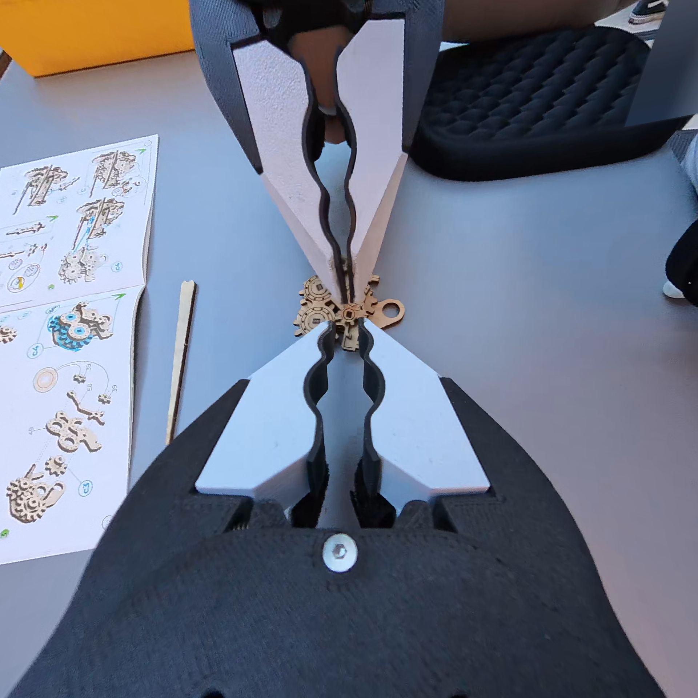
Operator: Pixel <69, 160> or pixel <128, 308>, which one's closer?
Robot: pixel <128, 308>
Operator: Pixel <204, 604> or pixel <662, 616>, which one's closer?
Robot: pixel <204, 604>
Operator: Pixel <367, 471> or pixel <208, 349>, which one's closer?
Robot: pixel <367, 471>
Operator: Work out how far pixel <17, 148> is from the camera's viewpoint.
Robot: ~0.264 m
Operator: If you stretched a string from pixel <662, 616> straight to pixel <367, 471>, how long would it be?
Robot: ~0.150 m
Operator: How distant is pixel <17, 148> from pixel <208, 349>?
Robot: ~0.292 m
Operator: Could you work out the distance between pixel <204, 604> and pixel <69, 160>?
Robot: ~0.361 m
